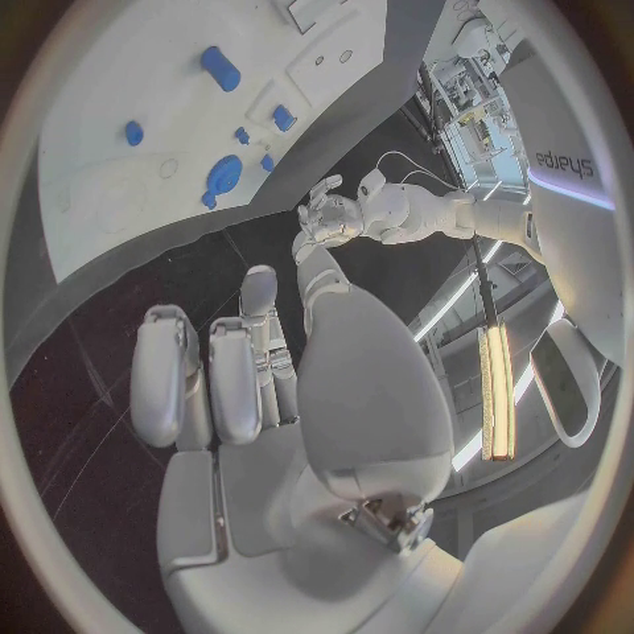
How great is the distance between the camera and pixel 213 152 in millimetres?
174

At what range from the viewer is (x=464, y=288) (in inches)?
75.96

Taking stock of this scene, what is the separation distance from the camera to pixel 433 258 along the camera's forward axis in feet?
3.774

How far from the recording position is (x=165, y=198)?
0.164 meters

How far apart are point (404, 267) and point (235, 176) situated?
3.958ft

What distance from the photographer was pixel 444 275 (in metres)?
1.216

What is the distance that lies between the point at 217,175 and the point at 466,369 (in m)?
3.276

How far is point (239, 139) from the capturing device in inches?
7.05

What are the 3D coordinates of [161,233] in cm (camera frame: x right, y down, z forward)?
(-23.7, -10.6, 20.9)

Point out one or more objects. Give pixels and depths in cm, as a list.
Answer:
- round blue knob [221, 173]: 20.6 cm

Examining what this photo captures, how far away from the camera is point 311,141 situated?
0.344 metres

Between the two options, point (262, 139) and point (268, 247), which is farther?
point (268, 247)

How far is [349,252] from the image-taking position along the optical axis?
1.051 metres

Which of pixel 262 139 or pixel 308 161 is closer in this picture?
pixel 262 139

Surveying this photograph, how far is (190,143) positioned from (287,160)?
0.884ft

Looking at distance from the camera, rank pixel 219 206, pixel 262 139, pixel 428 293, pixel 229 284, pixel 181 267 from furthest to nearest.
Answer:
pixel 428 293, pixel 229 284, pixel 181 267, pixel 219 206, pixel 262 139

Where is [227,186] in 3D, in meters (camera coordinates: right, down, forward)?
(-0.133, -0.165, 0.234)

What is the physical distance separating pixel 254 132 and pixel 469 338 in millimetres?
3427
